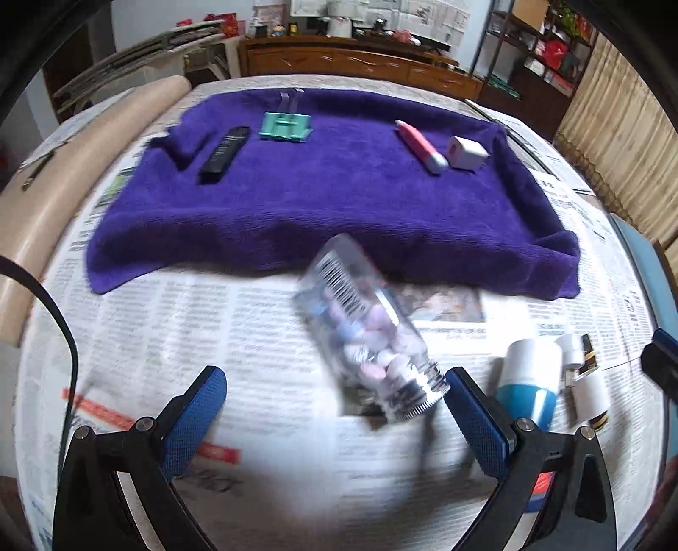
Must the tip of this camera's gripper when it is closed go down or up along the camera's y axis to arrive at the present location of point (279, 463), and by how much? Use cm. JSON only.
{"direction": "down", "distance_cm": 3.9}

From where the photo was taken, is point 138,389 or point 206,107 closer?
point 138,389

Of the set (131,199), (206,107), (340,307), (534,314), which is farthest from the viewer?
(206,107)

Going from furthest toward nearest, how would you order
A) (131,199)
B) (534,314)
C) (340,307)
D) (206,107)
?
(206,107) > (534,314) > (131,199) > (340,307)

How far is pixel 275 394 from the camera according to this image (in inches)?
4.35

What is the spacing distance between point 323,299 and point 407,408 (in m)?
0.054

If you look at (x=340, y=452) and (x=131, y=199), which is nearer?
(x=340, y=452)

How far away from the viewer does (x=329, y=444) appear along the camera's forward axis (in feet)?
0.334

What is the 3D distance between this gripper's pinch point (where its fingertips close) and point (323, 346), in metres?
0.014

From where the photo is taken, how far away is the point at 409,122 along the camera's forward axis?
0.230 m

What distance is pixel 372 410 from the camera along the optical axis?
0.111m

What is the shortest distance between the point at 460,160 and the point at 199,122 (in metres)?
0.244

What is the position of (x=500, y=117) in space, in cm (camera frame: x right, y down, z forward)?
(34.4, -36.9, 36.3)

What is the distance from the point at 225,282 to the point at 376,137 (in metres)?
0.194

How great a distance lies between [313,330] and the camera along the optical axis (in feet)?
0.416

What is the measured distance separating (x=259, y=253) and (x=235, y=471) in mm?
105

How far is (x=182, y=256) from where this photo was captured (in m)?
0.130

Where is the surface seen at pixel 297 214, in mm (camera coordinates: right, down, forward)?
(-17, -37, 114)

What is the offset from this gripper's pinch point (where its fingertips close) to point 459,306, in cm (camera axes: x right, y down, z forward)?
(7.3, -2.8, 1.0)

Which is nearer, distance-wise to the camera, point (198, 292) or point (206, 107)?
point (198, 292)

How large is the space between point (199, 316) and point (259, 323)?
0.111ft

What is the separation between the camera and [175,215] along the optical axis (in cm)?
11.1

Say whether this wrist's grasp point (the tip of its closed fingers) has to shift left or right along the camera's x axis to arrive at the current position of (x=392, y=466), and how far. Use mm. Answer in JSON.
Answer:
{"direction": "right", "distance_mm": 27}

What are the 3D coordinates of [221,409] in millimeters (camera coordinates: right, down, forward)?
(-52, 53, 104)

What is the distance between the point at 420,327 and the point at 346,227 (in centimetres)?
6.5

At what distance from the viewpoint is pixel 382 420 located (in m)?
0.109

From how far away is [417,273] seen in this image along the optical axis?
0.135 metres
